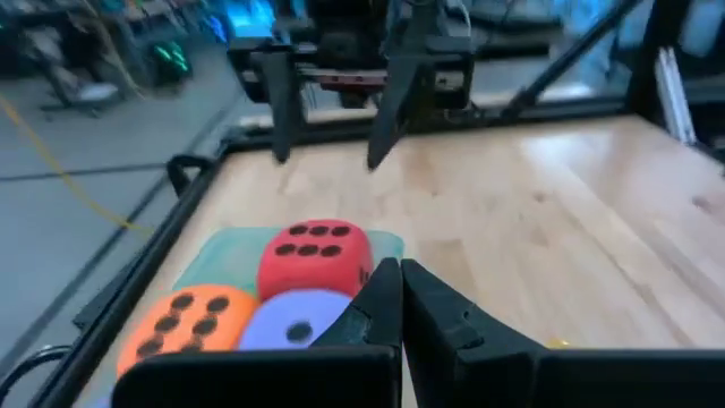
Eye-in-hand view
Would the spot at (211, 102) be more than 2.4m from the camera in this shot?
yes
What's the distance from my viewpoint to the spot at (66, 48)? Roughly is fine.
roughly 3.7m
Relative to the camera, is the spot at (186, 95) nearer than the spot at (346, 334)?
no
